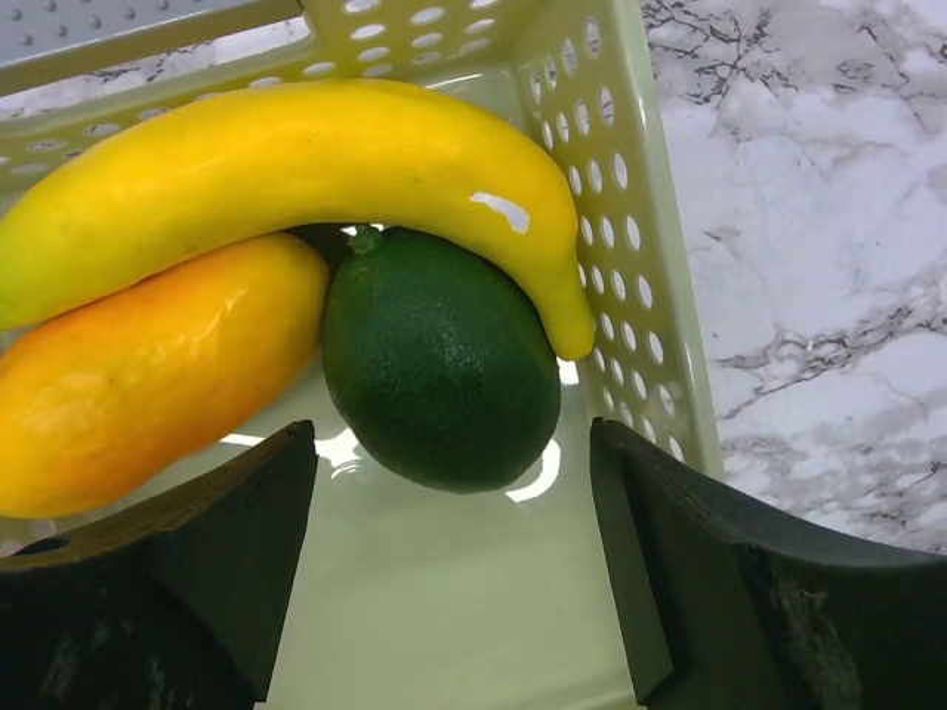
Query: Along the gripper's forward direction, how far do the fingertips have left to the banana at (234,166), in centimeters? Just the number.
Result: 3
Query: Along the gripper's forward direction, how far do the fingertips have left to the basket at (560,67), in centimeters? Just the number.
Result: 7
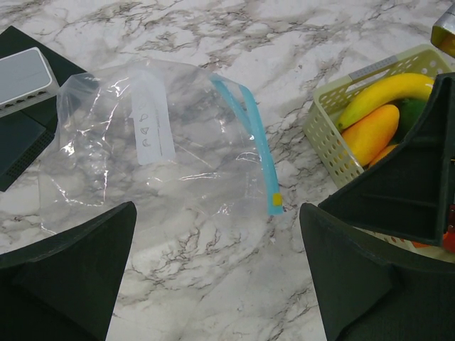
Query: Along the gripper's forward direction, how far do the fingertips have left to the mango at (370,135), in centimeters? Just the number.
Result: 19
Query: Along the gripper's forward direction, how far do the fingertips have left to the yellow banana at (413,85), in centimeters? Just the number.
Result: 26
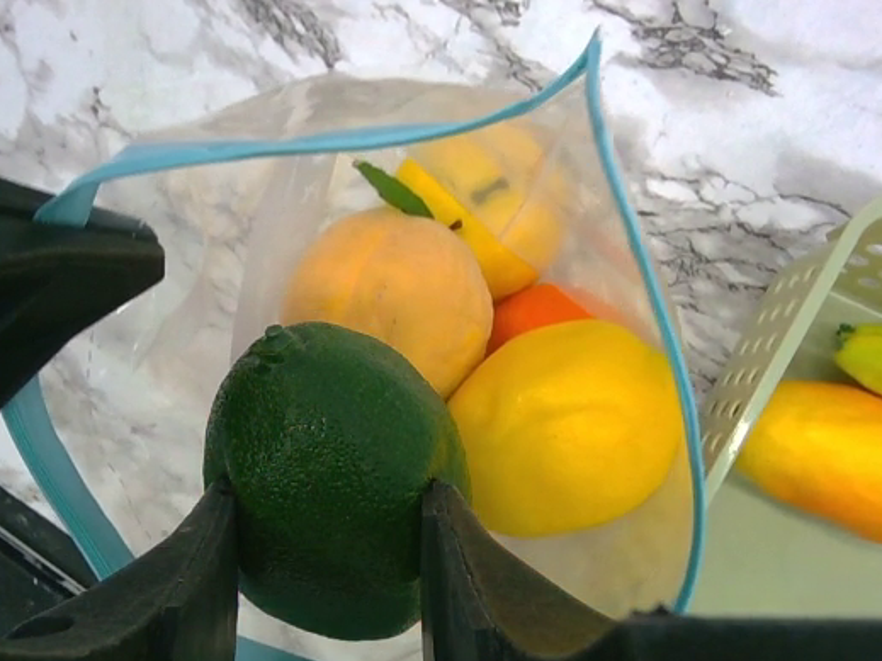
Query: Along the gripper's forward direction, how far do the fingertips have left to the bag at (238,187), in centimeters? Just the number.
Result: 23
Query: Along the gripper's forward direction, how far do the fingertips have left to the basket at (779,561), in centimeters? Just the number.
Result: 6
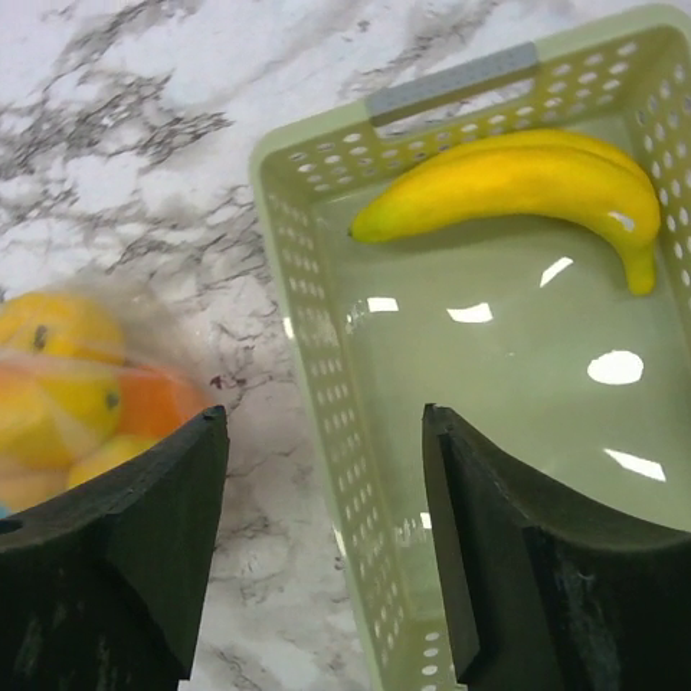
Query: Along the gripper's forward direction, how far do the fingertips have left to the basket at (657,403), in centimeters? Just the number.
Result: 10
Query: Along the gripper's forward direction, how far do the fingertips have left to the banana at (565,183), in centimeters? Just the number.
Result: 15
